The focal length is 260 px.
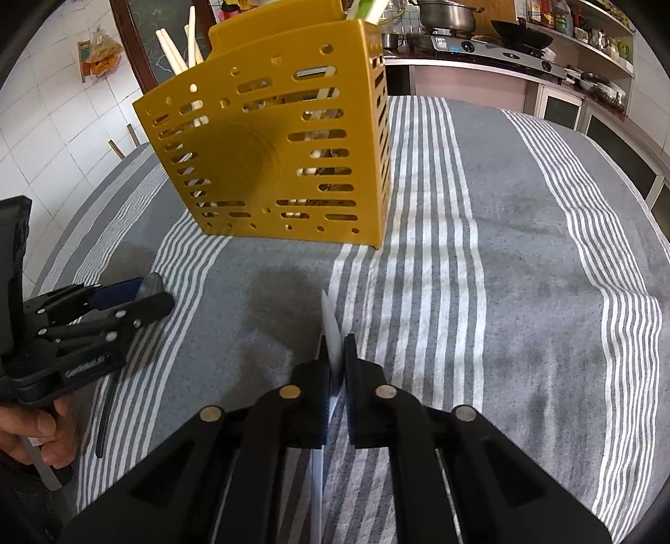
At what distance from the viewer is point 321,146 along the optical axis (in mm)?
114

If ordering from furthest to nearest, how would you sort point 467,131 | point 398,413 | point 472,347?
point 467,131 → point 472,347 → point 398,413

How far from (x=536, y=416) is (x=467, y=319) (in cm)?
6.8

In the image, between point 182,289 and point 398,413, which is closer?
point 398,413

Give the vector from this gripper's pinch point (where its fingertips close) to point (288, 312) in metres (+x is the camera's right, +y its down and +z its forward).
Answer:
(-0.028, -0.015, 0.015)

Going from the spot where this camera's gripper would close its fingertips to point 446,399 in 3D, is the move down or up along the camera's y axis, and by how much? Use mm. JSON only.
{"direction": "down", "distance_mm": 22}

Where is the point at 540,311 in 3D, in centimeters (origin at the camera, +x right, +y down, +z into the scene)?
(11.7, 2.1, 11.1)

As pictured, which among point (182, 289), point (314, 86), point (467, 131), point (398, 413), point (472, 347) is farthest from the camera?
point (467, 131)

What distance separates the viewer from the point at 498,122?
0.24 m

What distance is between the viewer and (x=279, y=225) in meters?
0.17

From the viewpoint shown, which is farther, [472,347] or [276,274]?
[276,274]

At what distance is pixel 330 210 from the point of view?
0.15 meters

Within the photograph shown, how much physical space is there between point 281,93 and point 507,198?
0.18 m

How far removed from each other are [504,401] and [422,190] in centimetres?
15.7

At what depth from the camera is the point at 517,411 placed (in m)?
0.09

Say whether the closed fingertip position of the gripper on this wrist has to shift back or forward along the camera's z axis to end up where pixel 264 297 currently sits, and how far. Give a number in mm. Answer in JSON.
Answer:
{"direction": "forward", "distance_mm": 23}

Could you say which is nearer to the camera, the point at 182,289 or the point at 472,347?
the point at 472,347

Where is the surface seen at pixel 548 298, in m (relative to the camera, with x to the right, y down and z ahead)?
(0.126, 0.014, 0.114)

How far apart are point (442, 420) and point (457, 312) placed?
7.3 centimetres

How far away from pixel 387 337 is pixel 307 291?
53 mm

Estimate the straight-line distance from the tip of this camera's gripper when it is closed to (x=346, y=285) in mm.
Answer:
36

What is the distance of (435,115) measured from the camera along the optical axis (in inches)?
10.26

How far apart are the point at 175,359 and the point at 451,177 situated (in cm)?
24.7

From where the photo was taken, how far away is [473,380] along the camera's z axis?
10.5 centimetres

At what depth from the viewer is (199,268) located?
177mm

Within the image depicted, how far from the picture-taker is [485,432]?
52mm

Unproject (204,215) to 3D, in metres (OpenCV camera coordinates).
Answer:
(-0.104, -0.047, 0.182)
